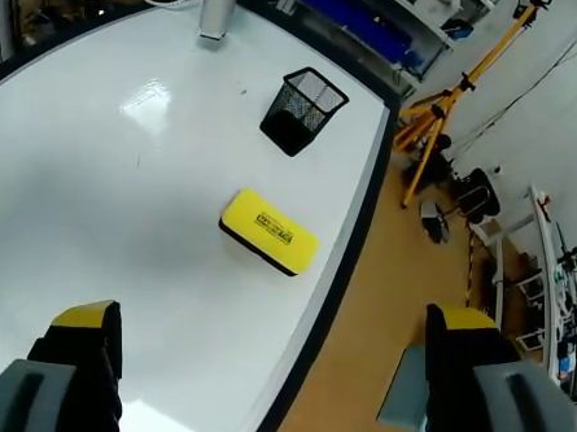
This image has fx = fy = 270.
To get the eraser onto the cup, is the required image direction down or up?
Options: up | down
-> up
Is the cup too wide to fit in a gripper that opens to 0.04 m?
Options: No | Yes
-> Yes
